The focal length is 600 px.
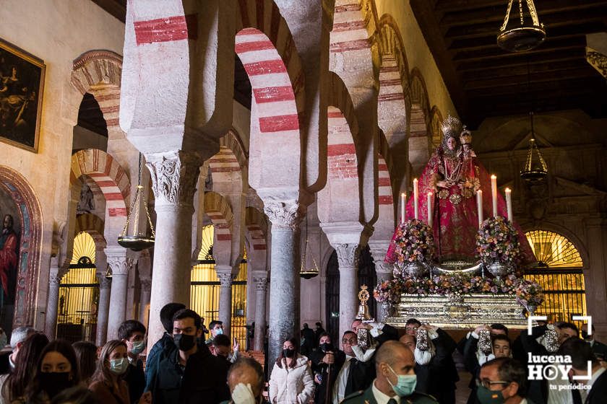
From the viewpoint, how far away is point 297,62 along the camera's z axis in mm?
6461

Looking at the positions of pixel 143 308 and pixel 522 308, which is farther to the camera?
pixel 143 308

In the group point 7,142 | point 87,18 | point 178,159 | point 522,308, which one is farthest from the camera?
point 87,18

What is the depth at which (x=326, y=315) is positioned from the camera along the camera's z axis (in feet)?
52.2

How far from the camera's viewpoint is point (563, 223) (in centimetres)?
1628

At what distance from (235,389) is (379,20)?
8.57m

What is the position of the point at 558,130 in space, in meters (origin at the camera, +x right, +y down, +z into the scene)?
(7.35, -2.05, 17.38)

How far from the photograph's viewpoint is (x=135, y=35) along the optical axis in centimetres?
475

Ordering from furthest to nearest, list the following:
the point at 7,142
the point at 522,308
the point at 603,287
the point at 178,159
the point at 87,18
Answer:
the point at 603,287 > the point at 87,18 > the point at 7,142 > the point at 522,308 > the point at 178,159

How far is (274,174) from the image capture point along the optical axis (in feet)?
20.5

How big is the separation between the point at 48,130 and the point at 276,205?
14.0 ft

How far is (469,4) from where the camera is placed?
11906 millimetres

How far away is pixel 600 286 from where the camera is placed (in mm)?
15383

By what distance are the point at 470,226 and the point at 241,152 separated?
773 centimetres

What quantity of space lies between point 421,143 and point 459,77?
13.1 feet

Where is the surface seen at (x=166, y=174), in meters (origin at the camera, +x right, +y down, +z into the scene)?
(-1.05, -0.21, 4.62)

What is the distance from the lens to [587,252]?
52.0 ft

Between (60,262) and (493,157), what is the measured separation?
40.7 ft

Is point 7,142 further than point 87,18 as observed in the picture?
No

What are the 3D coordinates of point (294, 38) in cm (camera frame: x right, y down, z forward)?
(-10, -188, 693)

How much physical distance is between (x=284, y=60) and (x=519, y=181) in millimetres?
12636

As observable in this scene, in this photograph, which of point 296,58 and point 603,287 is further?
point 603,287

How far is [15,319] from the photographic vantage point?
8125 millimetres
